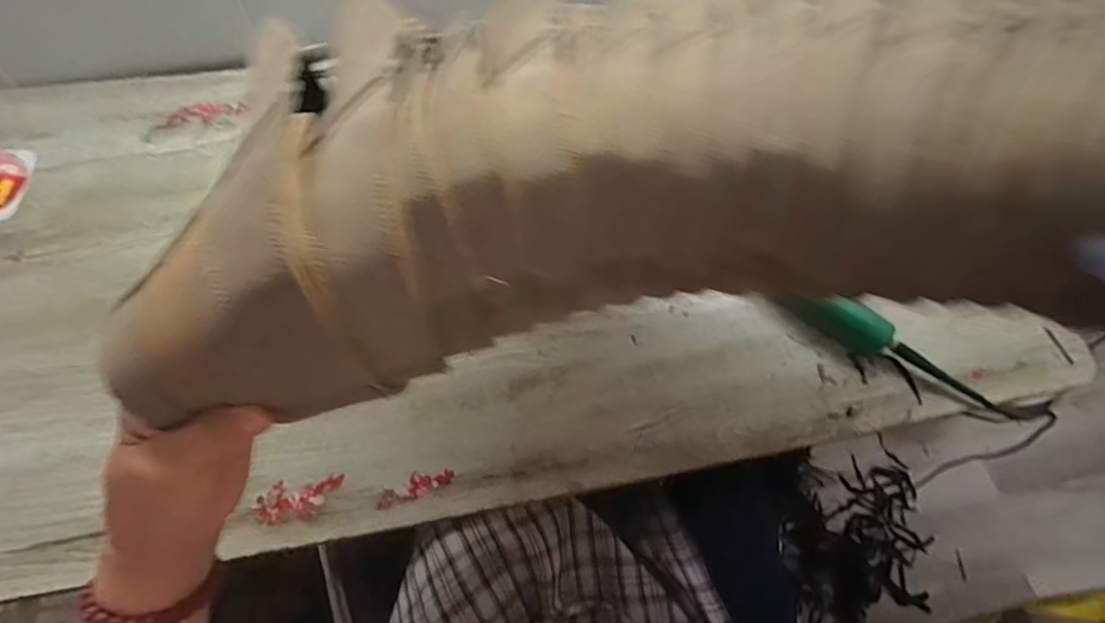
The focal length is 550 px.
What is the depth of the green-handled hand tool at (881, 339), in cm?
54.2
